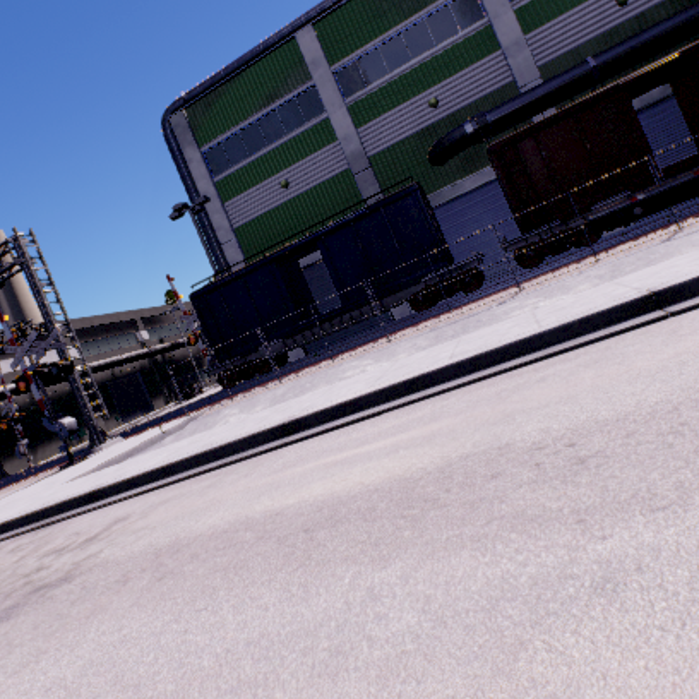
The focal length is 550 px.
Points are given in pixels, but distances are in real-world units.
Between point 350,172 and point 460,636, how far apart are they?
26.5m

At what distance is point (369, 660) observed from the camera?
7.67 feet

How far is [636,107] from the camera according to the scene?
2359 cm

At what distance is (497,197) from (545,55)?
239 inches

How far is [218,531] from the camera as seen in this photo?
16.3 ft

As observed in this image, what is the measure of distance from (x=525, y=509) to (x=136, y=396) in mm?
55340

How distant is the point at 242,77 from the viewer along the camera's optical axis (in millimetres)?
27409

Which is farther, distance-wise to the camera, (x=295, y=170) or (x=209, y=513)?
(x=295, y=170)

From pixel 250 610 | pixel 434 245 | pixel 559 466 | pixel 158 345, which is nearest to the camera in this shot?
pixel 250 610

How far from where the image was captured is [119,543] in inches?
236

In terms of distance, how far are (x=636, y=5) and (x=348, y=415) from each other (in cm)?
2403

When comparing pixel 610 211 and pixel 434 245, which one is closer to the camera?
pixel 610 211

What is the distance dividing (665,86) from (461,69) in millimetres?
8074

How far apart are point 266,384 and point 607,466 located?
702 inches

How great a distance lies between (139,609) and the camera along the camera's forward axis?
12.6 feet

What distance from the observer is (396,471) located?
4.71 m

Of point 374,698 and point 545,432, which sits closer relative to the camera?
point 374,698

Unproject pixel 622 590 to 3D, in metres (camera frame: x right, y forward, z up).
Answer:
(1.01, 2.22, -0.90)

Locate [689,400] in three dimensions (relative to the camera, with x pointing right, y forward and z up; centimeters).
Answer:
(219, 385, -32)

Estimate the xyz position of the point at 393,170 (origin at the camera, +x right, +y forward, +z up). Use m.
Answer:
(1.96, 26.34, 8.60)

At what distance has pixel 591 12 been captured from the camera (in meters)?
23.4

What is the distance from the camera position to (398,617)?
2.57 meters

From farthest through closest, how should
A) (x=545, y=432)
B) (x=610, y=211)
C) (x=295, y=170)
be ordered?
(x=295, y=170), (x=610, y=211), (x=545, y=432)
